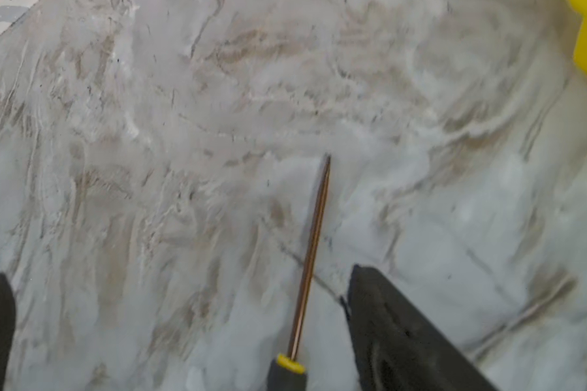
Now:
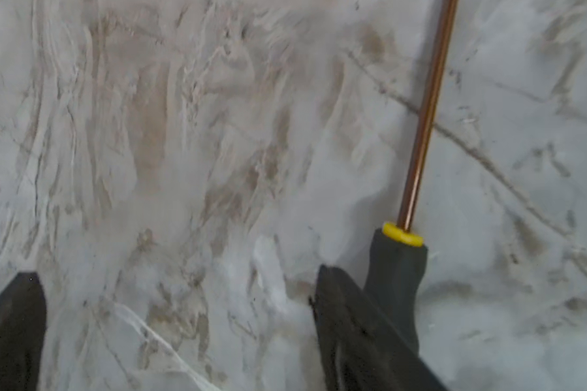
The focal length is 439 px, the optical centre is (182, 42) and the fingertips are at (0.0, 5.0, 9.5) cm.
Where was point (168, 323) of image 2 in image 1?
out of view
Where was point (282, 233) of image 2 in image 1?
[209, 366]
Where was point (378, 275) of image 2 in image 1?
out of view
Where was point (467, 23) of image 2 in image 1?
[334, 203]
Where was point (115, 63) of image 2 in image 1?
[92, 211]
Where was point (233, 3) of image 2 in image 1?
[185, 172]
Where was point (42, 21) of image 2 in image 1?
[36, 170]
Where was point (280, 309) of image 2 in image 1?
out of view
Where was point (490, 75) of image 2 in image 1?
[349, 242]
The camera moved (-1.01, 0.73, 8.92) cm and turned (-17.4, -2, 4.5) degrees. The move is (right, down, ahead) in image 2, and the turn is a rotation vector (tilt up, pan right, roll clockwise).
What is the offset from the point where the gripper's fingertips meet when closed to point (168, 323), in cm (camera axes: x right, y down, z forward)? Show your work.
Match in image 1: out of view, so can't triangulate
Estimated depth ≈ 22.6 cm
Right of the camera ≈ -0.7 cm
Down from the camera ≈ 13.5 cm
From the fingertips = (right, down, depth) − fingertips = (-0.7, 13.5, 22.6) − (0.0, 5.0, 9.5) = (-0.7, 8.5, 13.1) cm
Would the fingertips close on that exact spot? no
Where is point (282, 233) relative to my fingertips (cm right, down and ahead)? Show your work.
Match in image 1: (209, 366)
Lens distortion: small
With the camera's turn undone = (209, 366) rotated by (17.4, 2, -4.5) degrees = (236, 191)
Disparity in x = 236 − 282 = -46 px
Pixels from centre = 236 − 182 = 54 px
Depth = (focal length × move right − pixels from centre × move ahead) ÷ disparity = (439 × (-1.01) − 54 × 8.92) ÷ (-46) = (-443.39 − 481.68) ÷ (-46) = -925.07 ÷ (-46) = 20.1 cm
Right of the camera ≈ 4.6 cm
Down from the camera ≈ 8.2 cm
From the fingertips = (right, down, depth) − fingertips = (4.6, 8.2, 20.1) − (0.0, 5.0, 9.5) = (4.6, 3.2, 10.6) cm
Would the fingertips close on that exact spot? no
